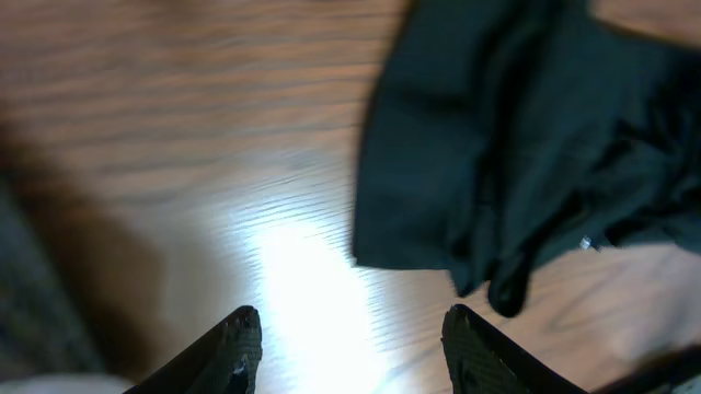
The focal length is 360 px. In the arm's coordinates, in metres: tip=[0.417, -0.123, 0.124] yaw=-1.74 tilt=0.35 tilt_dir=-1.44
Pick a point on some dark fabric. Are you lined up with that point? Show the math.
Dark fabric: pixel (529, 146)
Where the gripper would land: (278, 180)
Offset right in the image ≈ 0.157 m
Offset up in the image ≈ 0.018 m
Image right, in the arm's axes = (cos(yaw), sin(yaw)) = (cos(-1.74), sin(-1.74)) = (-0.168, -0.986)
Image up, in the arm's axes = (-sin(yaw), cos(yaw)) = (0.986, -0.168)
Move = offset right × image right + offset up × image up = 0.157 × (-0.168, -0.986) + 0.018 × (0.986, -0.168) = (-0.009, -0.158) m
Target = tip + move = (0.417, -0.123) + (-0.009, -0.158) = (0.408, -0.281) m
Distance to move = √((-0.009)² + (-0.158)²) = 0.158 m
Lined up (within 0.02 m)? 0.158 ≥ 0.02, so no
